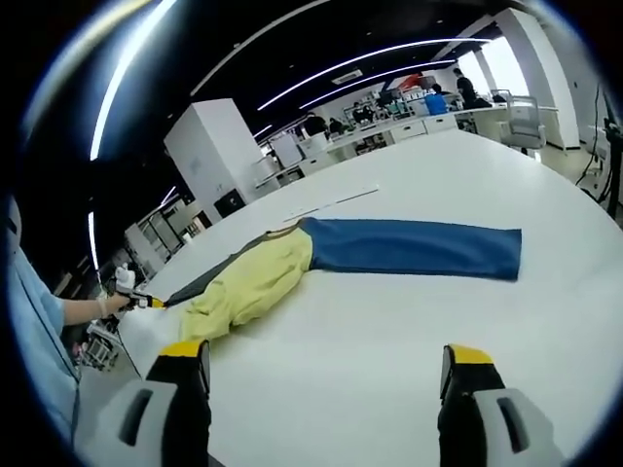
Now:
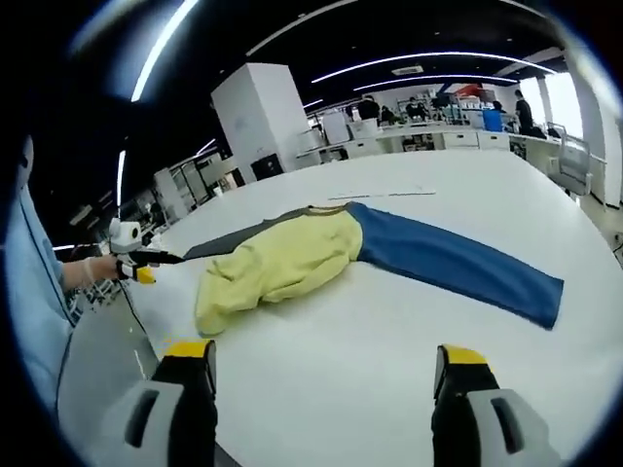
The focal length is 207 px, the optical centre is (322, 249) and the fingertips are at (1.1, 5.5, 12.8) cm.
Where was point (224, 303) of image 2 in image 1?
[202, 332]
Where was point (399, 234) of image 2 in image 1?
[348, 236]
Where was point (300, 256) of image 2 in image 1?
[259, 279]
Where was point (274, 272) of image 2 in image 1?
[238, 298]
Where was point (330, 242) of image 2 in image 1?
[285, 260]
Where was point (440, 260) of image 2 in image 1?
[388, 248]
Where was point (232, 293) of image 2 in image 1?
[207, 323]
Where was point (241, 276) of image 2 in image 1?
[214, 308]
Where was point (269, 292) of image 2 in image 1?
[236, 316]
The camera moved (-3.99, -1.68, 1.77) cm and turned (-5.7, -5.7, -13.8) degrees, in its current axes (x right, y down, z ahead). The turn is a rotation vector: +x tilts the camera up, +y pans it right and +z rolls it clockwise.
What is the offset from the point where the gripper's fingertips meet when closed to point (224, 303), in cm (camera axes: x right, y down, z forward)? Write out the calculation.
Match in image 1: (202, 332)
Lens distortion: too large to triangulate
Depth by eye ≈ 24.8 cm
Right of the camera ≈ -13.1 cm
Down from the camera ≈ 7.1 cm
From the fingertips = (right, down, depth) - fingertips = (-13.1, 7.1, 24.8) - (1.1, 5.5, 12.8) = (-14.2, 1.6, 12.0) cm
Between the fingers? no
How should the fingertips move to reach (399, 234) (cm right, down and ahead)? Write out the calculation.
Match in image 1: (348, 236)
Lens distortion: too large to triangulate
Depth by eye ≈ 30.9 cm
Right of the camera ≈ 12.1 cm
Down from the camera ≈ -2.4 cm
From the fingertips = (right, down, depth) - fingertips = (12.1, -2.4, 30.9) - (1.1, 5.5, 12.8) = (11.0, -7.9, 18.1) cm
Between the fingers? no
